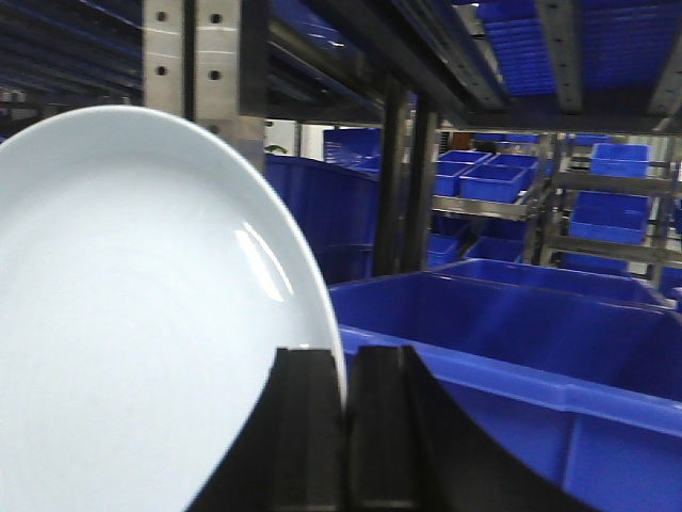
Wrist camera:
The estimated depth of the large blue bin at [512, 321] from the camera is 32 inches.
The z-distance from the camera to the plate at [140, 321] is 6 inches.
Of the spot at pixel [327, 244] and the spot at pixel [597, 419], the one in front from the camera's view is the spot at pixel [597, 419].
